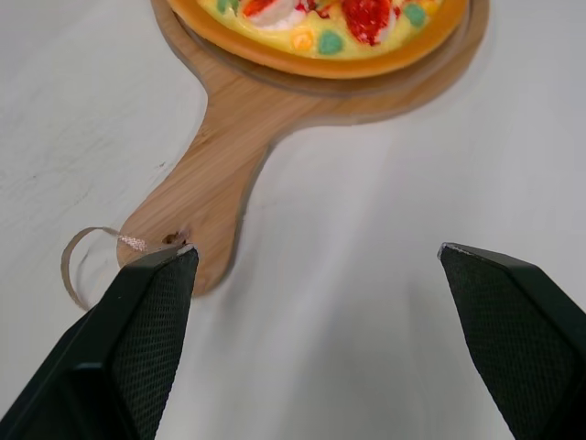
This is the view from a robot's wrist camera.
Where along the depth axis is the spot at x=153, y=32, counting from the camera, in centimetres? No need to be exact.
19
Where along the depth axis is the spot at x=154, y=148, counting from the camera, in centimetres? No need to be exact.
17
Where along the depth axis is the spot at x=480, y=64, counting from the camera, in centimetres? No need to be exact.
19
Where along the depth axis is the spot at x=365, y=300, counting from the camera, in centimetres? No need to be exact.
15
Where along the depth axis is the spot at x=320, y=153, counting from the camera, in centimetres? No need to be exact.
17
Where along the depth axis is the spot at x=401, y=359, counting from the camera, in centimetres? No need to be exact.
14
